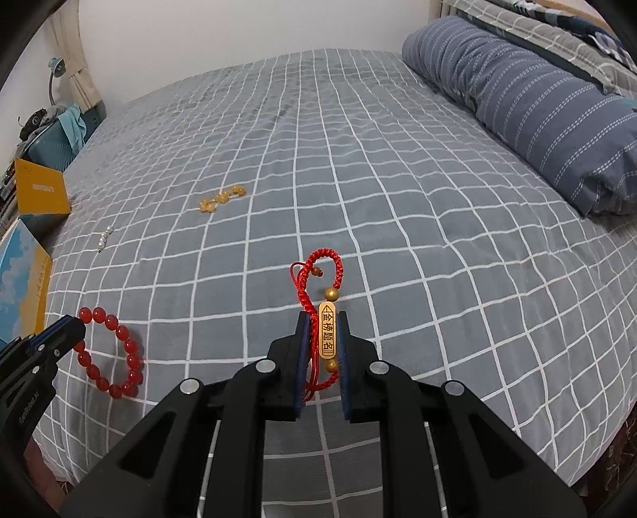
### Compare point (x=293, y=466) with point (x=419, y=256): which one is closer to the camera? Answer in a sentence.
Of point (x=293, y=466) and point (x=419, y=256), the lower depth value goes to point (x=293, y=466).

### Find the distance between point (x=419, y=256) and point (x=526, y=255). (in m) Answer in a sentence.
The vector from point (x=419, y=256) to point (x=526, y=255) has a length of 0.133 m.

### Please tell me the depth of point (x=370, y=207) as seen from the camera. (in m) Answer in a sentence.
The scene depth at point (x=370, y=207) is 0.248 m.

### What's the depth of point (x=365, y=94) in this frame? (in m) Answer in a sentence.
From the viewpoint of this photo, point (x=365, y=94) is 0.528 m away.

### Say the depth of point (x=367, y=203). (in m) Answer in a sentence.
In this image, the depth of point (x=367, y=203) is roughly 0.252 m.

